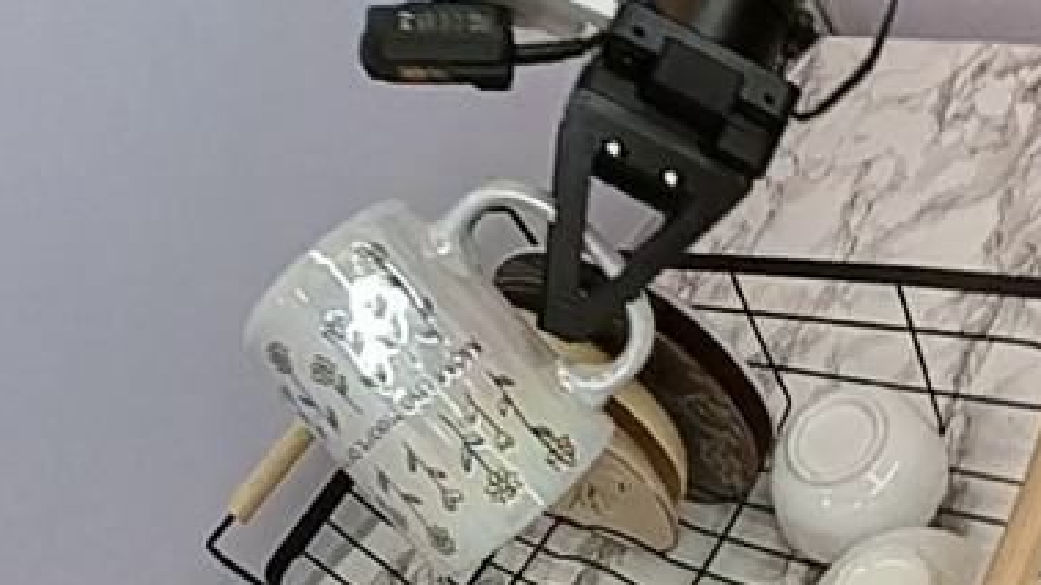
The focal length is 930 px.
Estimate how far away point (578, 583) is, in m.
0.61
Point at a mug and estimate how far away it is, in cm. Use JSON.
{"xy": [462, 427], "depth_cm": 29.8}
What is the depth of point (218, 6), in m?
0.70
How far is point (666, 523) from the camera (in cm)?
53.4
